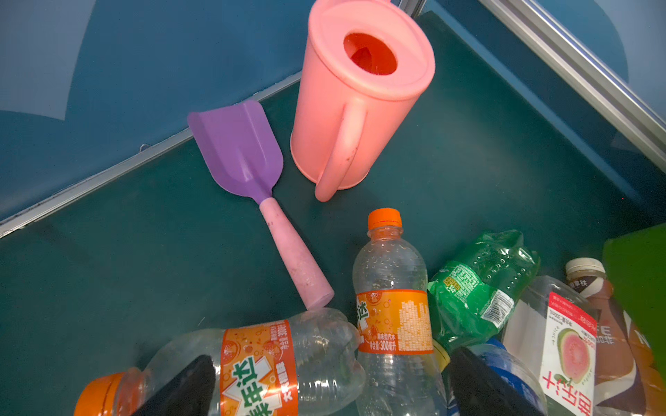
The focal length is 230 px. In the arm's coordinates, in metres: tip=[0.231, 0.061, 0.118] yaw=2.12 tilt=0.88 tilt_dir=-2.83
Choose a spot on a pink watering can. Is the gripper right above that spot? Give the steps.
Pink watering can: at (356, 107)
Spot straight below the gripper: (302, 355)
Error right in the image ~ 0.022 m
Error up in the image ~ 0.140 m
Image right, in the arm's axes = (cos(yaw), sin(yaw)) = (cos(2.12), sin(2.12)) = (-0.522, 0.853)
Image up, in the arm's axes = (-sin(yaw), cos(yaw)) = (-0.853, -0.522)
Move = error right * image right + error up * image up = 0.022 * (-0.522, 0.853) + 0.140 * (-0.853, -0.522) = (-0.131, -0.054) m
New position = tip + move = (0.231, 0.061) + (-0.131, -0.054) = (0.100, 0.007) m
Distance to move = sqrt((-0.131)**2 + (-0.054)**2) = 0.142 m
Lined up (within 0.02 m)? 0.142 >= 0.02, so no
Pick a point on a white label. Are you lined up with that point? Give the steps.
White label: at (569, 353)
Spot straight below the gripper: (302, 355)
Error right in the image ~ 0.242 m
Error up in the image ~ -0.006 m
Image right, in the arm's axes = (cos(yaw), sin(yaw)) = (cos(2.12), sin(2.12)) = (-0.522, 0.853)
Image up, in the arm's axes = (-sin(yaw), cos(yaw)) = (-0.853, -0.522)
Move = error right * image right + error up * image up = 0.242 * (-0.522, 0.853) + (-0.006) * (-0.853, -0.522) = (-0.121, 0.210) m
New position = tip + move = (0.231, 0.061) + (-0.121, 0.210) = (0.110, 0.271) m
Distance to move = sqrt((-0.121)**2 + 0.210**2) = 0.242 m
Lined up (within 0.02 m)? 0.242 >= 0.02, so no
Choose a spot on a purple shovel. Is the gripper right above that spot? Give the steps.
Purple shovel: at (241, 151)
Spot straight below the gripper: (302, 355)
Error right in the image ~ -0.058 m
Error up in the image ~ 0.166 m
Image right, in the arm's axes = (cos(yaw), sin(yaw)) = (cos(2.12), sin(2.12)) = (-0.522, 0.853)
Image up, in the arm's axes = (-sin(yaw), cos(yaw)) = (-0.853, -0.522)
Move = error right * image right + error up * image up = -0.058 * (-0.522, 0.853) + 0.166 * (-0.853, -0.522) = (-0.111, -0.136) m
New position = tip + move = (0.231, 0.061) + (-0.111, -0.136) = (0.120, -0.075) m
Distance to move = sqrt((-0.111)**2 + (-0.136)**2) = 0.176 m
Lined up (within 0.02 m)? 0.176 >= 0.02, so no
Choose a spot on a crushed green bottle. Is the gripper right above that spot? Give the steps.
Crushed green bottle: at (479, 288)
Spot straight below the gripper: (302, 355)
Error right in the image ~ 0.171 m
Error up in the image ~ 0.046 m
Image right, in the arm's axes = (cos(yaw), sin(yaw)) = (cos(2.12), sin(2.12)) = (-0.522, 0.853)
Image up, in the arm's axes = (-sin(yaw), cos(yaw)) = (-0.853, -0.522)
Move = error right * image right + error up * image up = 0.171 * (-0.522, 0.853) + 0.046 * (-0.853, -0.522) = (-0.129, 0.122) m
New position = tip + move = (0.231, 0.061) + (-0.129, 0.122) = (0.102, 0.183) m
Distance to move = sqrt((-0.129)**2 + 0.122**2) = 0.178 m
Lined up (within 0.02 m)? 0.178 >= 0.02, so no
